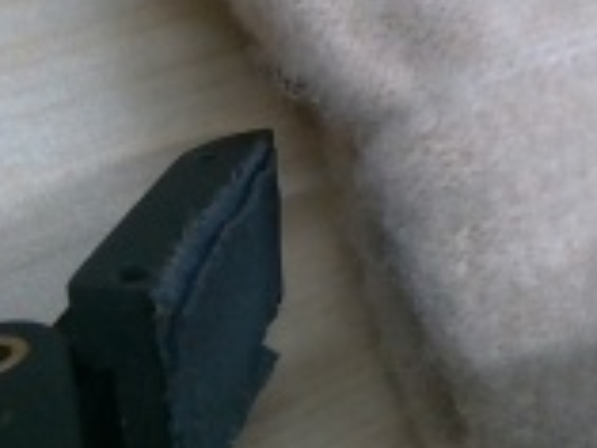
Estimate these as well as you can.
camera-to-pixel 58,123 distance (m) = 0.110
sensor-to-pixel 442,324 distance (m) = 0.091
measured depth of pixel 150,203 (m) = 0.079
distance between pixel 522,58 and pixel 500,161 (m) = 0.013
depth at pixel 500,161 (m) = 0.090
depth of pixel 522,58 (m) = 0.092
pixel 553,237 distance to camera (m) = 0.091
